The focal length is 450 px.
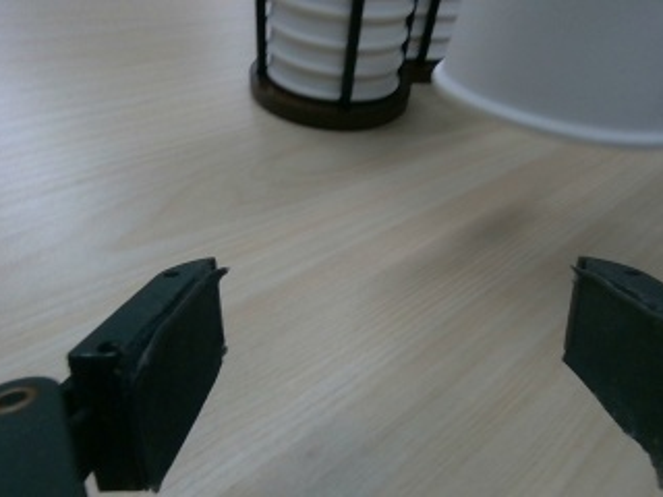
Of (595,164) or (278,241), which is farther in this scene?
(595,164)

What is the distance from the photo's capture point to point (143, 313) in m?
0.07

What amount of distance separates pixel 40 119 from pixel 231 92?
4.21 inches

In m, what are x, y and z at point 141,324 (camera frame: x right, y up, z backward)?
(-0.029, -0.012, -0.071)

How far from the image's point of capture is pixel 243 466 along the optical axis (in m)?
0.13

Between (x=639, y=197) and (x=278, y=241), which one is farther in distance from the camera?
(x=639, y=197)

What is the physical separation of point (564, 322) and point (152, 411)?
6.36 inches

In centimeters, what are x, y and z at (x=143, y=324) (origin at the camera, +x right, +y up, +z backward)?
(-2.9, -1.2, -7.1)

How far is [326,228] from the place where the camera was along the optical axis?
20.6 cm

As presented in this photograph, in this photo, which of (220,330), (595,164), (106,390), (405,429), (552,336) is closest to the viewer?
(106,390)

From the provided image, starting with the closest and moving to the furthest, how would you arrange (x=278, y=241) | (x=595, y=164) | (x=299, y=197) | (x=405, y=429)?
1. (x=405, y=429)
2. (x=278, y=241)
3. (x=299, y=197)
4. (x=595, y=164)

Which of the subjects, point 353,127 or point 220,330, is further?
point 353,127

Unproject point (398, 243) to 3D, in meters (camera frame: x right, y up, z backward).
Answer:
(0.031, 0.002, -0.203)

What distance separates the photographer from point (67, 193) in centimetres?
20.8

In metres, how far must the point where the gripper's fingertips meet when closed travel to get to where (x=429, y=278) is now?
0.08

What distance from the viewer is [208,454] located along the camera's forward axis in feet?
0.43

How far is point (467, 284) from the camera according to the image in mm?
187

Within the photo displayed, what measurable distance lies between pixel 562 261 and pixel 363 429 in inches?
4.98

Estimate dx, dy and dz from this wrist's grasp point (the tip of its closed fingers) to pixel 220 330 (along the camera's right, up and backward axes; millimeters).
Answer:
(-40, -10, 17)

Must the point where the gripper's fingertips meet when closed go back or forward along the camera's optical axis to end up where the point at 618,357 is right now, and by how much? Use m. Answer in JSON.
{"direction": "back", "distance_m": 0.036}

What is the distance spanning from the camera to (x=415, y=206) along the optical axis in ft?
0.73

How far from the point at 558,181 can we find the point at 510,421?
0.16 metres

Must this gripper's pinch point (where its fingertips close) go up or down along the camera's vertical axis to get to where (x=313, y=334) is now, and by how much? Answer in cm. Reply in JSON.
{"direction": "down", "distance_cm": 2.3}

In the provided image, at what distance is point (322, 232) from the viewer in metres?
0.20

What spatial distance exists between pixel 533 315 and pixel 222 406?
4.84 inches

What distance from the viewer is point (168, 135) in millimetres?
251

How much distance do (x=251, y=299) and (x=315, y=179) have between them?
0.09m
